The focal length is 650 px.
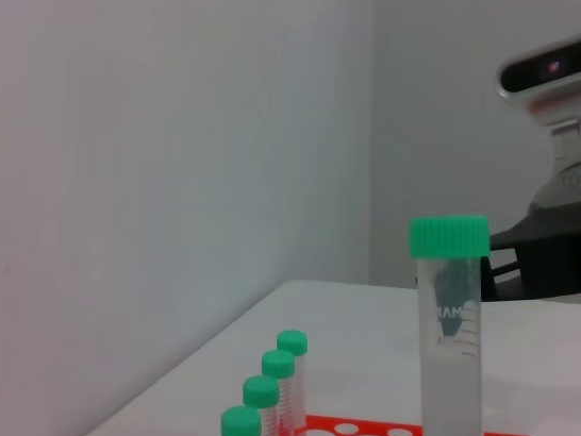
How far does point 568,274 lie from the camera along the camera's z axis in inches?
14.36

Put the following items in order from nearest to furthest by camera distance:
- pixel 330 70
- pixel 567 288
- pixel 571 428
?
pixel 567 288
pixel 571 428
pixel 330 70

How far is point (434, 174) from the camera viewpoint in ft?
3.990

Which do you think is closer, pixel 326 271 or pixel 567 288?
pixel 567 288

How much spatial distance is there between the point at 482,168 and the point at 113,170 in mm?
785

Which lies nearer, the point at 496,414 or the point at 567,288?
the point at 567,288

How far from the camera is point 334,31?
3.351 ft

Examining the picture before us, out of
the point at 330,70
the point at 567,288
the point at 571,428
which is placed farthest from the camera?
the point at 330,70

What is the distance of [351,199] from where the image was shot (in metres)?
1.173

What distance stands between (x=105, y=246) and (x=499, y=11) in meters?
0.831

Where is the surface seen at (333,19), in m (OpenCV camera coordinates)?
(0.067, -0.307, 1.012)

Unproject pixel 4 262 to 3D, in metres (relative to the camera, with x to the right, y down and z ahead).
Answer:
(-0.211, 0.033, 0.485)

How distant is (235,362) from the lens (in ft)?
2.303

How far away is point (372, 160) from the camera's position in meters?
1.254

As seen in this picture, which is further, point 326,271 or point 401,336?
point 326,271

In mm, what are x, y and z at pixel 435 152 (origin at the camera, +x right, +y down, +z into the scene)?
(269, -121, 1205)

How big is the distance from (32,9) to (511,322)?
0.622 m

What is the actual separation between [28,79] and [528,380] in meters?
0.536

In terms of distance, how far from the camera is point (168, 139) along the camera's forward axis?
65.3 centimetres

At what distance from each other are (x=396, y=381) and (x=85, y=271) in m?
0.321

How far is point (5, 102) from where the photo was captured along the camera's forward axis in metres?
0.471

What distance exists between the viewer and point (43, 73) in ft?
1.640

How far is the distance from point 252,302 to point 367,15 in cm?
58.5
